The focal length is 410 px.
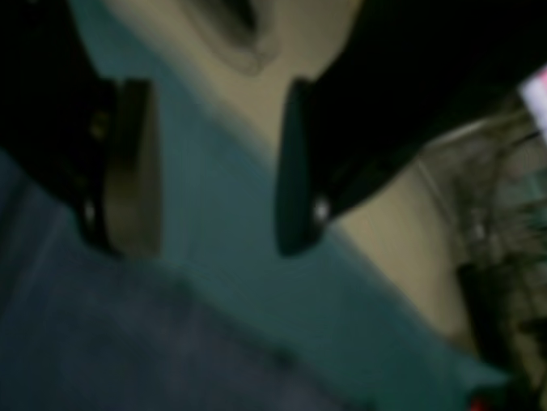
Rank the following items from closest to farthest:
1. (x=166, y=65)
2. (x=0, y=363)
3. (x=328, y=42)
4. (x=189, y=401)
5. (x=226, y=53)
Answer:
(x=0, y=363) < (x=189, y=401) < (x=166, y=65) < (x=226, y=53) < (x=328, y=42)

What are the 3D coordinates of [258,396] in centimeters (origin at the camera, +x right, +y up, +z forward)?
(-0.8, -10.3, 23.5)

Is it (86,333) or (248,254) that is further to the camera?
(248,254)

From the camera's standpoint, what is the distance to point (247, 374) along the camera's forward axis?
23.2 centimetres

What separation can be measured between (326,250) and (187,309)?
0.191m

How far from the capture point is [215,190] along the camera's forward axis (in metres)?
0.268

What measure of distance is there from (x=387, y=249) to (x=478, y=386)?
7.07 inches

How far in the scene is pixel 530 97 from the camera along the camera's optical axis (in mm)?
657

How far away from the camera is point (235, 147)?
30.6 cm

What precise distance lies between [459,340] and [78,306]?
1.832 ft

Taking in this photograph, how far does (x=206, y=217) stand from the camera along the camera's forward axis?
0.251 meters

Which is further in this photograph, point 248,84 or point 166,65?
point 248,84

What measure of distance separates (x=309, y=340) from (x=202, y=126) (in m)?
0.165

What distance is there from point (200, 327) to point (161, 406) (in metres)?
0.042

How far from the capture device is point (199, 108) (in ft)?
0.914

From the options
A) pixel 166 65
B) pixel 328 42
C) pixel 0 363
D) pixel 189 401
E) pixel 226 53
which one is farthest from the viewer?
pixel 328 42

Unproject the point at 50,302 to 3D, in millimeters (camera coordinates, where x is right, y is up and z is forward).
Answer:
(-83, -37, 151)

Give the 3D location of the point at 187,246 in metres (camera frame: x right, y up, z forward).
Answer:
(-0.047, -0.024, 0.226)

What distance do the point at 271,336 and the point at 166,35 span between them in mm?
218

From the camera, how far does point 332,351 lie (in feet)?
1.049

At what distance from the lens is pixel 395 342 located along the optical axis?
0.422 meters

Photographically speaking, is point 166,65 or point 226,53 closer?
point 166,65

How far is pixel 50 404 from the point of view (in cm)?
14.1
